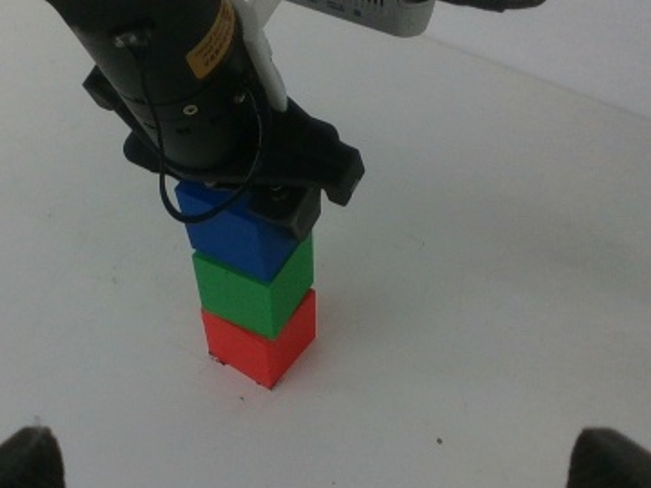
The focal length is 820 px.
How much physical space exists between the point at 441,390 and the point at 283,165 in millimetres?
224

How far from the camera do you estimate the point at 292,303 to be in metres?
0.479

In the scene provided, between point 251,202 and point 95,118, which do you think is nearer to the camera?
point 251,202

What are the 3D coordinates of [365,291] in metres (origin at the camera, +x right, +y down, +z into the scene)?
(0.027, 0.032, 0.560)

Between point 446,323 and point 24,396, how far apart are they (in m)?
0.277

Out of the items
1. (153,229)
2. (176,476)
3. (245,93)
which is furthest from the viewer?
(153,229)

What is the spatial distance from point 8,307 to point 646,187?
18.37 inches

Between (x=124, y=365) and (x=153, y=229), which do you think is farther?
(x=153, y=229)

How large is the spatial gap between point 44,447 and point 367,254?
482 mm

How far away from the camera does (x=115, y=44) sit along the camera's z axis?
27.1cm

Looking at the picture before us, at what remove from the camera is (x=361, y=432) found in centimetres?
49.4

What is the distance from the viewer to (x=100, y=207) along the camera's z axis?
0.607m

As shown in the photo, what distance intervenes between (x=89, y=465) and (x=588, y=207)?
0.390 meters

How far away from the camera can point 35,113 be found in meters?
0.670

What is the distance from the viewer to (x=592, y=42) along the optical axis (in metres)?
0.667

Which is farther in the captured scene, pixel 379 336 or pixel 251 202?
pixel 379 336

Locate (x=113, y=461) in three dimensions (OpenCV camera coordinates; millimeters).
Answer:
(-127, 130, 480)

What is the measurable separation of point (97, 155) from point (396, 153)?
23.5cm

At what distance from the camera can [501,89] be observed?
0.693 metres

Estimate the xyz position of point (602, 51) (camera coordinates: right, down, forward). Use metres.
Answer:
(0.216, -0.150, 0.667)

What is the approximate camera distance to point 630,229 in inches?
23.63

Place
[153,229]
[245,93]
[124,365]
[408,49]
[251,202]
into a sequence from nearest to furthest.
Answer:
[245,93] < [251,202] < [124,365] < [153,229] < [408,49]

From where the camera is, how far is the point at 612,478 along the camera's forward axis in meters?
0.105
